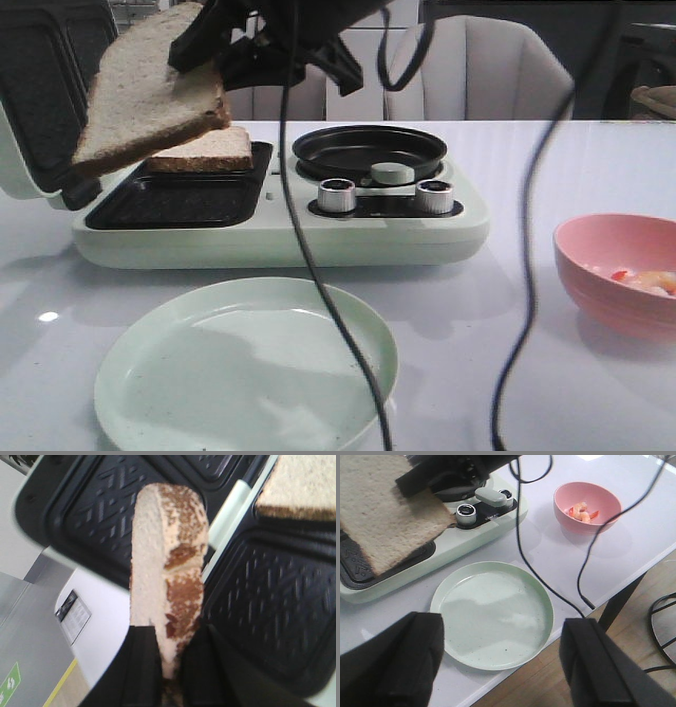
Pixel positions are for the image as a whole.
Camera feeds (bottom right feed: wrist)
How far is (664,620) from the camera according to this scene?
142.4 cm

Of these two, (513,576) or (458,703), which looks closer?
(458,703)

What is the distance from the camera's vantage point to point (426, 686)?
0.294 feet

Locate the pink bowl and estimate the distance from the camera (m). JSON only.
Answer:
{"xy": [586, 505], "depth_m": 0.600}

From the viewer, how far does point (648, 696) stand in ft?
0.238

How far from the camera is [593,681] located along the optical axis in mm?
78

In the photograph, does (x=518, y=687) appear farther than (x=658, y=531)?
Yes

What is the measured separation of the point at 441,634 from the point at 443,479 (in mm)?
234

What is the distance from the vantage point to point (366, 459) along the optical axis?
11.37 inches

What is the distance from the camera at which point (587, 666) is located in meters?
0.084

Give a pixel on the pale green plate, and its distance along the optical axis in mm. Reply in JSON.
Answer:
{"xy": [494, 614], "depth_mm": 431}

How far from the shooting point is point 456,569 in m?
0.481

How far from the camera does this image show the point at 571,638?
10.2 cm

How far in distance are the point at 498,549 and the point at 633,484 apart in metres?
0.424

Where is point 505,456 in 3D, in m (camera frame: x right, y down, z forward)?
(-0.003, -0.130, 0.289)

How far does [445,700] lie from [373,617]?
0.161 meters

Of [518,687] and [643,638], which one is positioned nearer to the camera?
[518,687]

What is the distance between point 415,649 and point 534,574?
16.23 inches

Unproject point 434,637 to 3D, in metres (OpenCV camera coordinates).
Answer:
(-0.025, 0.019, 0.097)
